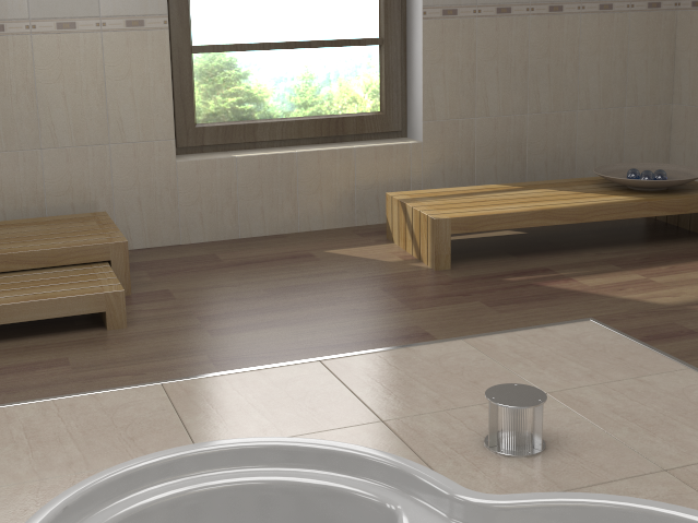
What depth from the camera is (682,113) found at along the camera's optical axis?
535 cm

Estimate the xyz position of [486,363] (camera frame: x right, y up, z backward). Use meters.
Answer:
(0.42, -0.31, -3.02)

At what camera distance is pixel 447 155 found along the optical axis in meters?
4.97

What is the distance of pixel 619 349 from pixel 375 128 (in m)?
2.20

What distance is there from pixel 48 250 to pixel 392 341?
137cm

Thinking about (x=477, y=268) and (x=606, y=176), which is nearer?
(x=477, y=268)

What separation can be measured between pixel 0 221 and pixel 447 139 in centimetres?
222

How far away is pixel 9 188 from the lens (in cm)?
420

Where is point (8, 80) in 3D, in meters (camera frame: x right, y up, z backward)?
(-1.48, 0.79, -4.10)

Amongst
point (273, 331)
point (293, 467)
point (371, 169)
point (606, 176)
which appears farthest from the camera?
point (371, 169)

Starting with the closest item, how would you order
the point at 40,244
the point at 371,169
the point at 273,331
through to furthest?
the point at 273,331 < the point at 40,244 < the point at 371,169

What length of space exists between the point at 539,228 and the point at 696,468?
250 centimetres

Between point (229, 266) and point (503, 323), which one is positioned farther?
point (229, 266)

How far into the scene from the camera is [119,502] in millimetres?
2286

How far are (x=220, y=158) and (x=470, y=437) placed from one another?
2406 millimetres

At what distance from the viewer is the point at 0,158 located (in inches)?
164

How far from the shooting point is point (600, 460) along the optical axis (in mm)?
2386

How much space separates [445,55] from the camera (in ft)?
15.9

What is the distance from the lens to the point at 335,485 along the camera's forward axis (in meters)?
2.38

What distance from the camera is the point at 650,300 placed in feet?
11.8

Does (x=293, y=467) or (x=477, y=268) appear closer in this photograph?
(x=293, y=467)

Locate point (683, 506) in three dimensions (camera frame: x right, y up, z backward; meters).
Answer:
(0.72, -0.53, -2.17)

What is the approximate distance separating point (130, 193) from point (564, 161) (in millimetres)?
2320
